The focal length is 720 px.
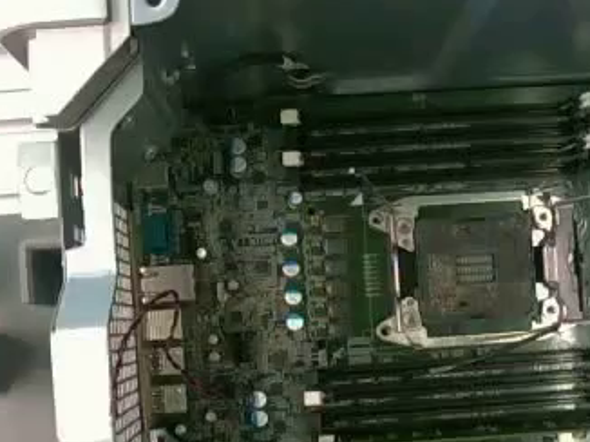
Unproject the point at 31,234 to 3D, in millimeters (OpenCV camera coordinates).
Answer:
(-135, 7, 369)

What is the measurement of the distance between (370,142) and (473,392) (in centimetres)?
13.5

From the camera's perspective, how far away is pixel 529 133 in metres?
0.368

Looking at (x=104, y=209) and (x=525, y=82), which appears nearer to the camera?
(x=104, y=209)

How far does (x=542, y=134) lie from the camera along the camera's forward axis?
0.368m

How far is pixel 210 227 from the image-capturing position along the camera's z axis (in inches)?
14.22

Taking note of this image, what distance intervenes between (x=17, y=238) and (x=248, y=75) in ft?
0.483

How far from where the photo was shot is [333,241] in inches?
13.97

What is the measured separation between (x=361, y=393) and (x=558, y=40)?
185mm

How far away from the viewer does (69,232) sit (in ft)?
0.735

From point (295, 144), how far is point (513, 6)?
12.3cm

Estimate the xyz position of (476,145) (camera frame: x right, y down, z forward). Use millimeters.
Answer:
(92, -37, 368)

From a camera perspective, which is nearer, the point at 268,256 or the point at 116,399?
the point at 116,399

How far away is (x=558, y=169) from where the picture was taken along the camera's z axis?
0.367 meters

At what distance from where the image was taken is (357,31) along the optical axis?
28.6 cm

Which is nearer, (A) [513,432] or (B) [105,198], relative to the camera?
(B) [105,198]

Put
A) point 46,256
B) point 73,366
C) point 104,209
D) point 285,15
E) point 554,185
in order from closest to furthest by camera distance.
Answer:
point 73,366 → point 104,209 → point 285,15 → point 46,256 → point 554,185

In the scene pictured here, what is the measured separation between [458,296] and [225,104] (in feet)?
0.498

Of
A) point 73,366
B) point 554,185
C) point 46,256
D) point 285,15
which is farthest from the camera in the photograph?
point 554,185

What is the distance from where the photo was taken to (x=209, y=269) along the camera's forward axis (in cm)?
35.8

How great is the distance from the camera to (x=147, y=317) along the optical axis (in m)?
0.325

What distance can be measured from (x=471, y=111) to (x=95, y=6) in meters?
0.213

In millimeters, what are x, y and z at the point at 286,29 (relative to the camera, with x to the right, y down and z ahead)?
(-3, -71, 276)
